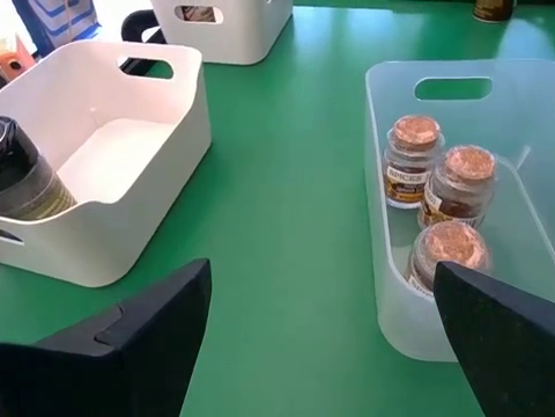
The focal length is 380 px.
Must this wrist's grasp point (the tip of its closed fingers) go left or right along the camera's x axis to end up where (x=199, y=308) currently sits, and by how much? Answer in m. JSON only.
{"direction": "left", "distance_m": 0.030}

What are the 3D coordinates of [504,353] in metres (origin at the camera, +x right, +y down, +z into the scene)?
(0.047, 0.030, 0.076)

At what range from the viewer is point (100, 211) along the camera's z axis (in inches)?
8.62

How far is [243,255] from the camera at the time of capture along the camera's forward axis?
272 millimetres

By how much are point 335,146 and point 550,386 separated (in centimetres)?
29.5

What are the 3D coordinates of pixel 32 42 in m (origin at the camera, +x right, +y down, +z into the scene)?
(-1.630, -1.106, 2.490)

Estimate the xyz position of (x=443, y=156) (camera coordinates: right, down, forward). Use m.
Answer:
(0.102, -0.032, 0.230)

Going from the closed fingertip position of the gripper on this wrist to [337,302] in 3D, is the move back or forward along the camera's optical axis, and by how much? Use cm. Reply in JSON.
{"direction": "forward", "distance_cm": 13.3}

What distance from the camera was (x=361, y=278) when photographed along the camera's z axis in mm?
252

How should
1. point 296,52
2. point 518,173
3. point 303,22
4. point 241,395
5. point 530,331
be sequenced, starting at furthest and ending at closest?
point 303,22
point 296,52
point 518,173
point 241,395
point 530,331

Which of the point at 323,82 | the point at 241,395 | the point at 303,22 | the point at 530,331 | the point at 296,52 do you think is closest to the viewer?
the point at 530,331

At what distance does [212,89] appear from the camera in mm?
422

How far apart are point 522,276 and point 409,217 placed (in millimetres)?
82

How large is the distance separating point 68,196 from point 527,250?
316 millimetres

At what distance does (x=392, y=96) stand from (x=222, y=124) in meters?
0.171

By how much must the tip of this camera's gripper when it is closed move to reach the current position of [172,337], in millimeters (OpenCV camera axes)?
(-33, 7, -31)

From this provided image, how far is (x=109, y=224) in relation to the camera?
230 mm

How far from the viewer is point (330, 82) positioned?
0.418m

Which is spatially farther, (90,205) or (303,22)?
(303,22)

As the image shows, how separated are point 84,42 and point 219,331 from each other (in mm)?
278

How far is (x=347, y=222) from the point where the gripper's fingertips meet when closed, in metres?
0.182

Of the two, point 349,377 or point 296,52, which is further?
point 296,52

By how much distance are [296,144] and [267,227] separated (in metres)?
0.102

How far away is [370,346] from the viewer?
22.2 centimetres

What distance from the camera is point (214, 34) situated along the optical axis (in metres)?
0.421

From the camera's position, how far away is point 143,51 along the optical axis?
0.323 meters

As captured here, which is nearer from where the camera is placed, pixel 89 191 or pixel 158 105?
pixel 89 191
